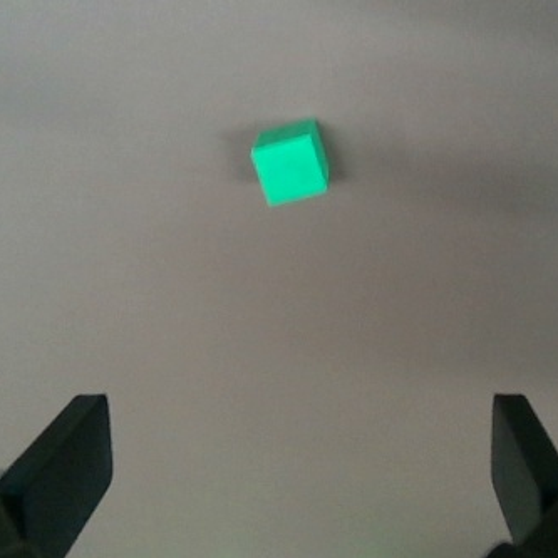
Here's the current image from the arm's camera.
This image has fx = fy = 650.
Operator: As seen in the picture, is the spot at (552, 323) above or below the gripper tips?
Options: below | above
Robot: above
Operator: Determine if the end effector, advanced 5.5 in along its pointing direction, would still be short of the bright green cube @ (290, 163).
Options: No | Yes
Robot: Yes
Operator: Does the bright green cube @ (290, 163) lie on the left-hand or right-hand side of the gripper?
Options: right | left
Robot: left
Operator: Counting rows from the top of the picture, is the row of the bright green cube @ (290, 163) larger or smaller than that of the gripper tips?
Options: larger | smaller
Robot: smaller
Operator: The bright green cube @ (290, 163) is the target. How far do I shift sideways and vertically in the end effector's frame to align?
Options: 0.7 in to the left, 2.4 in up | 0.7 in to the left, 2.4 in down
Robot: 0.7 in to the left, 2.4 in up
